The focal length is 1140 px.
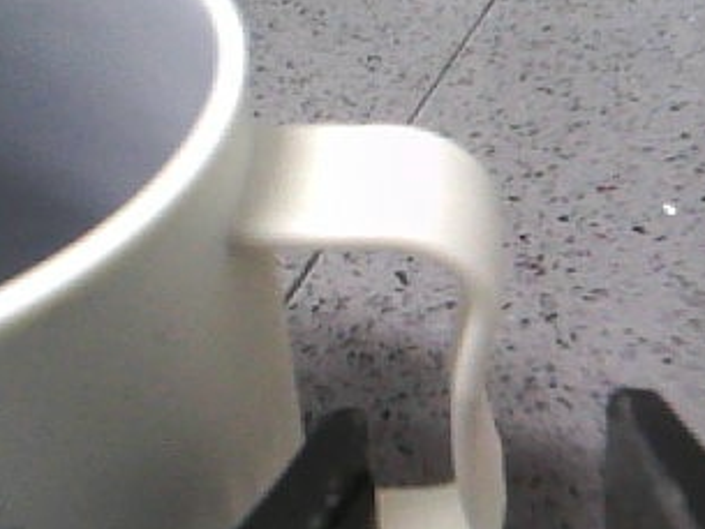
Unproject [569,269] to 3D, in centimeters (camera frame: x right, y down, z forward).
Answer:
(4.3, 0.1, 22.1)

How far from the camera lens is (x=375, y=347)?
0.211 meters

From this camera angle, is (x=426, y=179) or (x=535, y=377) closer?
(x=426, y=179)

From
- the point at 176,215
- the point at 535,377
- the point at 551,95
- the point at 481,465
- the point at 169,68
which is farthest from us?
the point at 551,95

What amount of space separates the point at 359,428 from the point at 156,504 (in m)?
0.022

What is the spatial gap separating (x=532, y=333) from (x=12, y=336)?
0.439 feet

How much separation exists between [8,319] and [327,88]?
0.189 metres

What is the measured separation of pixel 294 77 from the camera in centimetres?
27.5

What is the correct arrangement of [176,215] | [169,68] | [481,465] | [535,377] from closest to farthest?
[176,215]
[169,68]
[481,465]
[535,377]

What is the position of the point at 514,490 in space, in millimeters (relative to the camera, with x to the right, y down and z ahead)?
(27, 37, 188)

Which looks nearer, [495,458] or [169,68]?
[169,68]

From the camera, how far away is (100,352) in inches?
3.82

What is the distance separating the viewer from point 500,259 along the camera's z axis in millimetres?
117

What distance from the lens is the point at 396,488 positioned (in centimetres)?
18.7

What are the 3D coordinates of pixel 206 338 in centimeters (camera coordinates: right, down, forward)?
(-1.3, 0.7, 10.8)

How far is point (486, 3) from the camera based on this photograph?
11.48 inches

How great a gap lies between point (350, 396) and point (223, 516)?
78mm

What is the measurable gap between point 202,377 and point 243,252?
12 millimetres

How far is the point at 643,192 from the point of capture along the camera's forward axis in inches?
9.24

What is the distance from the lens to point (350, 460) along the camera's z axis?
101 mm

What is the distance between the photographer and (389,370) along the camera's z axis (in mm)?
206

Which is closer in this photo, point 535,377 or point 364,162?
point 364,162
